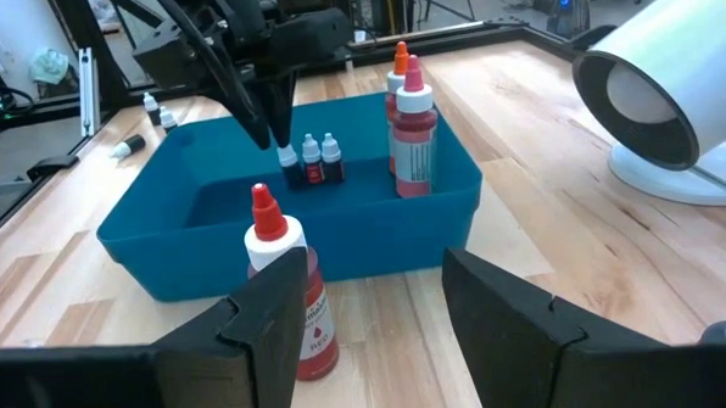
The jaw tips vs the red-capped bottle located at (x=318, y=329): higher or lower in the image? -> higher
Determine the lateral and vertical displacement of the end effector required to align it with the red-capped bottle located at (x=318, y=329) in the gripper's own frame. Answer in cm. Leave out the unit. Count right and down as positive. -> (-1.9, 8.3)
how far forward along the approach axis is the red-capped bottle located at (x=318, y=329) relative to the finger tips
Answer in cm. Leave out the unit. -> 7.2
